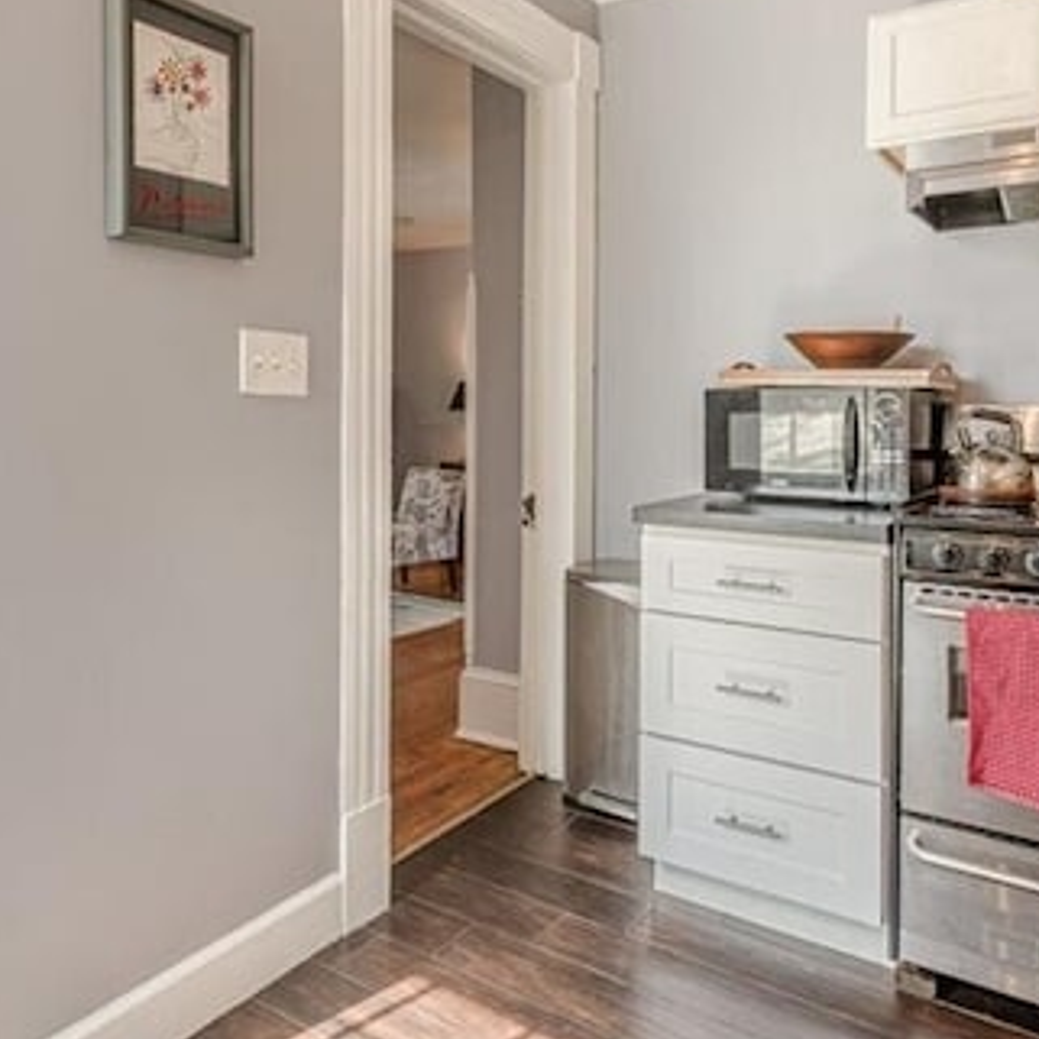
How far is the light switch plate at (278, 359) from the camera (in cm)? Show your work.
Edges: (237, 363), (310, 363)
Physical size ~ 15.6 cm
Size in pixels = 310 - 237 = 73 px
Focal length ~ 920 px
Depth = focal length * physical size / size in pixels = 920 * 15.6 / 73 = 196.6 cm
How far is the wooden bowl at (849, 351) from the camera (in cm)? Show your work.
Edges: (785, 339), (913, 339)
Physical size ~ 34.4 cm
Size in pixels = 913 - 785 = 128 px
Depth = focal length * physical size / size in pixels = 920 * 34.4 / 128 = 247.2 cm
